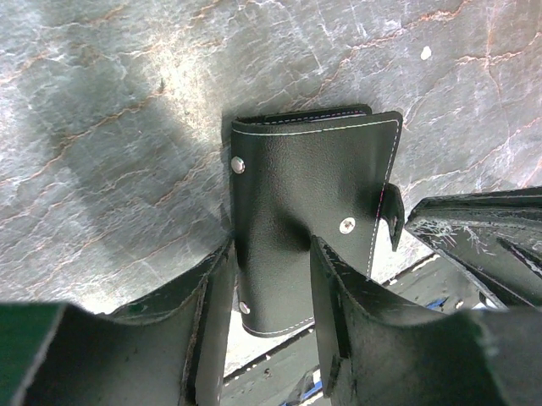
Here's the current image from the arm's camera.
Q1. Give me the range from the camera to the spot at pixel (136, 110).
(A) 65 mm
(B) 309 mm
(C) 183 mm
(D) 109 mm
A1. D

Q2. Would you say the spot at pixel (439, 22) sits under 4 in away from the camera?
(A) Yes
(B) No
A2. B

